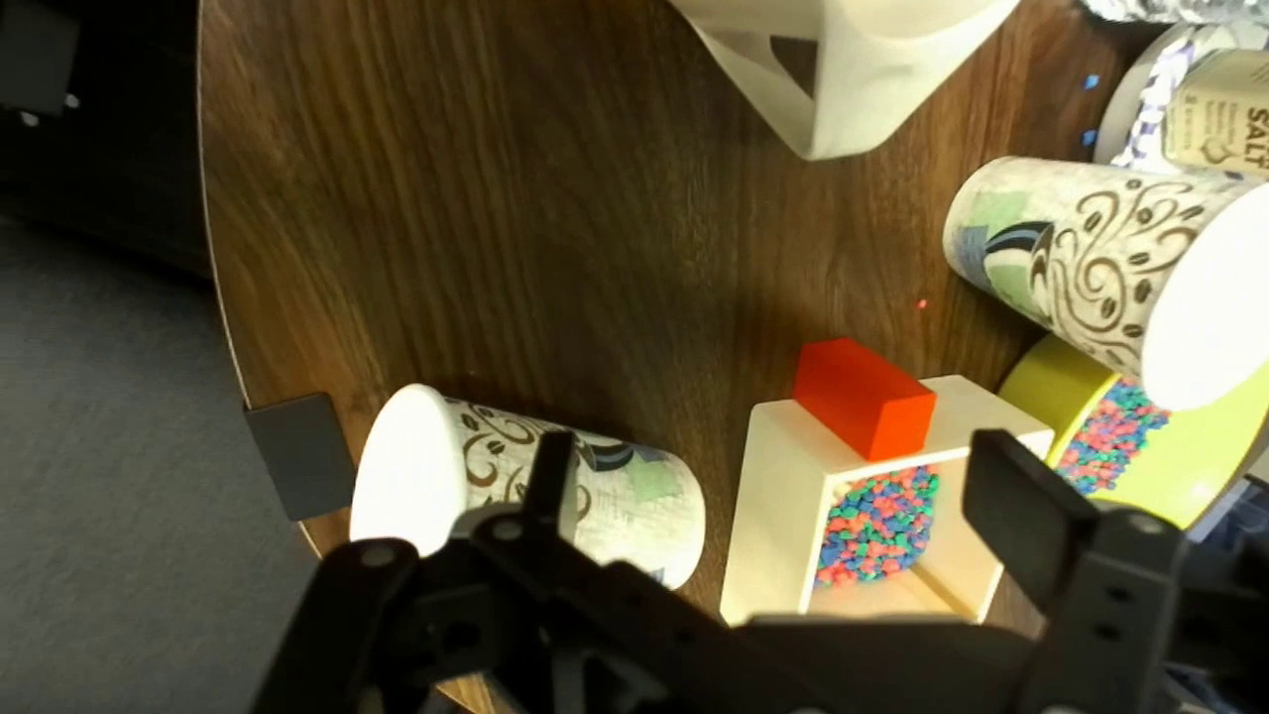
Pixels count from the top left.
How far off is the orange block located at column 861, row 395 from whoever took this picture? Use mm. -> 311
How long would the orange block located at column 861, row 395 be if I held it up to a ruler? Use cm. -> 6.7
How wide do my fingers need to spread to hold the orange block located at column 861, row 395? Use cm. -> 4.0
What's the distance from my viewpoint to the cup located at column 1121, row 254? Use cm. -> 26.3
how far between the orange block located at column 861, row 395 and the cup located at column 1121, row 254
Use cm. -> 10.7
